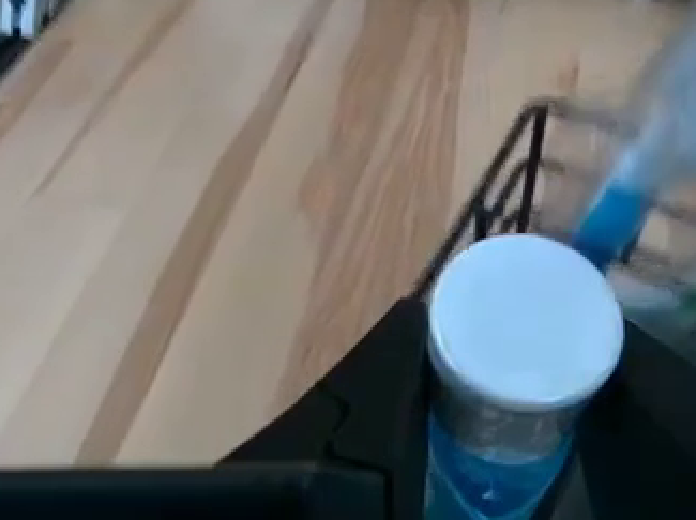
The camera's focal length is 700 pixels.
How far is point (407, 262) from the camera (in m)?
0.271
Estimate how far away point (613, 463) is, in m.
0.081
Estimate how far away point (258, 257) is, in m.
0.273
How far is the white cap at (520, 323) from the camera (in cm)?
8.1
